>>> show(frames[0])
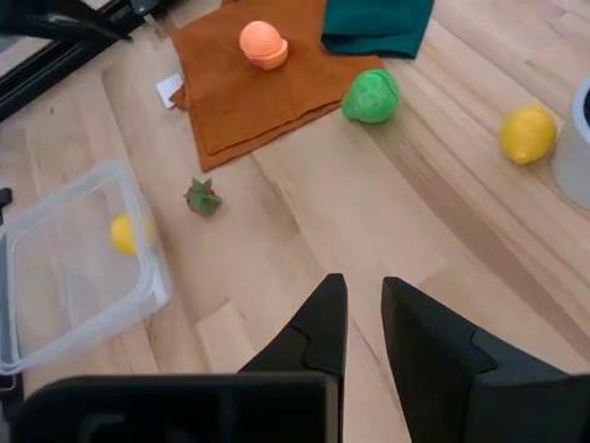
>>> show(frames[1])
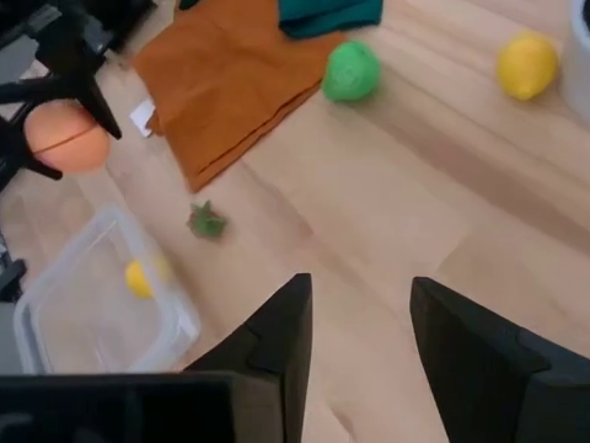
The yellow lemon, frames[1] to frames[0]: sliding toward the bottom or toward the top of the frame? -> Toward the bottom.
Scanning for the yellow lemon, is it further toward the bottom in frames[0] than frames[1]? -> Yes.
